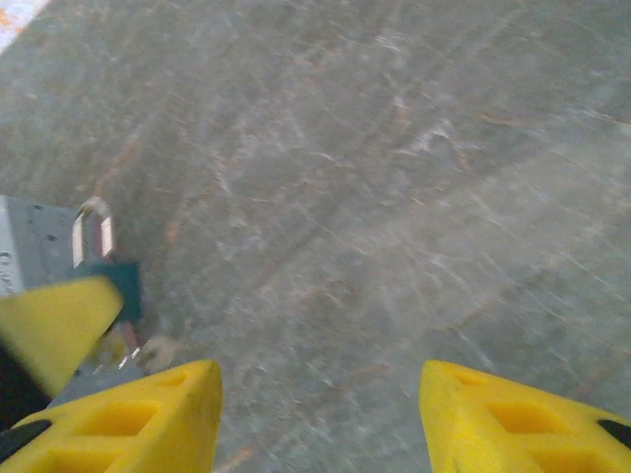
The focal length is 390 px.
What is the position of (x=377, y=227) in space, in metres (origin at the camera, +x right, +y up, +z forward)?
(0.034, 0.004, 0.225)

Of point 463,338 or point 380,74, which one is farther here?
point 380,74

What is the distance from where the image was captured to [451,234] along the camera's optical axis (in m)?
0.205

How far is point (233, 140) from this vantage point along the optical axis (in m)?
0.285

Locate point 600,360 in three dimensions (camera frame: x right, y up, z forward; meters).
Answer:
(0.124, -0.056, 0.169)

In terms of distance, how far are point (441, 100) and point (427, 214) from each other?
0.215 ft

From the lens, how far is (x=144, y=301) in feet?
1.012

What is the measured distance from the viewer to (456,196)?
20.6 cm

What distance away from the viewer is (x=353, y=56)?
0.808 ft

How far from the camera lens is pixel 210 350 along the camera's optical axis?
0.890 ft

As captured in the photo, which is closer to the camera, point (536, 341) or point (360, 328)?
point (536, 341)

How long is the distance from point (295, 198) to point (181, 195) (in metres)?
0.105

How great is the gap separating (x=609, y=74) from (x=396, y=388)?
188 mm

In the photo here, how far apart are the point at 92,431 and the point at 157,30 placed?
14.53 inches

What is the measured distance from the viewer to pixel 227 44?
30.0 cm

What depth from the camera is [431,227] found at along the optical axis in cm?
21.0

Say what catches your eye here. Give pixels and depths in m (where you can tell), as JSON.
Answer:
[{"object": "block", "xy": [35, 241], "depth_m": 0.286}, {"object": "padlock", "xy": [123, 286]}]

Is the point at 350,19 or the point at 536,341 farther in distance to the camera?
the point at 350,19
